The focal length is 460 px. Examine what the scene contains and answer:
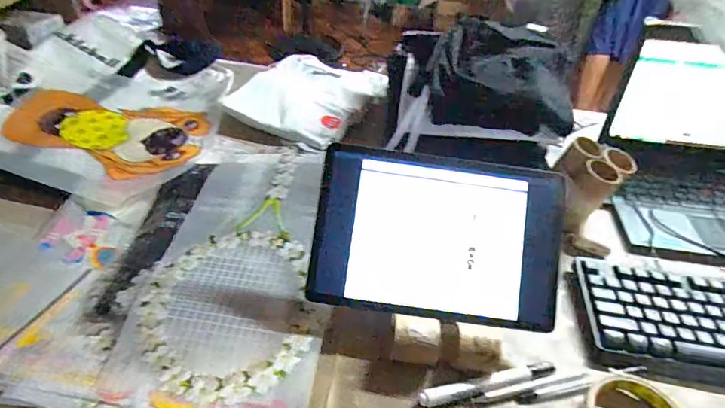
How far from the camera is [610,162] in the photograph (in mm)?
602

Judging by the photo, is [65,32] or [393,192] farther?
[65,32]

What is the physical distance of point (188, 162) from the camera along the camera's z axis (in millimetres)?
674

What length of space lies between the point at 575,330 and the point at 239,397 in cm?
36.4

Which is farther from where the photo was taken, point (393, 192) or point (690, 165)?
point (690, 165)

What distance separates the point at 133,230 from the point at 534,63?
0.557 m

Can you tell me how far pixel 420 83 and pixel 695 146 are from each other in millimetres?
502

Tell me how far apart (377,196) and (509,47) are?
0.312 meters

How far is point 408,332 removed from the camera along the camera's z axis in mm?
432

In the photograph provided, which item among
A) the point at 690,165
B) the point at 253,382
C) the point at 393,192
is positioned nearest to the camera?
the point at 253,382

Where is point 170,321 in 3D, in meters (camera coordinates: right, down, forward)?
(-0.190, 0.117, 0.454)

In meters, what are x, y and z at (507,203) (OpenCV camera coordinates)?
(0.151, 0.000, 0.477)

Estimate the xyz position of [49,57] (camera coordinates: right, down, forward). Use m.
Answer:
(-0.509, -0.238, 0.745)

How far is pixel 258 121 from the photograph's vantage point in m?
0.746

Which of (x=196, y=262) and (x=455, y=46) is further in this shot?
(x=455, y=46)

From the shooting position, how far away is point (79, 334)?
448 mm

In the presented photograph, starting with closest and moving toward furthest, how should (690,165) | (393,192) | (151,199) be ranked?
(393,192), (151,199), (690,165)

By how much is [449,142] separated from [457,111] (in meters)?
0.040

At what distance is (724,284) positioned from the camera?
1.793ft

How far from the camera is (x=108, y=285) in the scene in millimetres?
491

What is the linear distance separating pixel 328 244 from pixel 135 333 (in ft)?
0.669

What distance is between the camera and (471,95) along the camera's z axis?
0.586 metres

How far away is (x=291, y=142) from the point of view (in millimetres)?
740
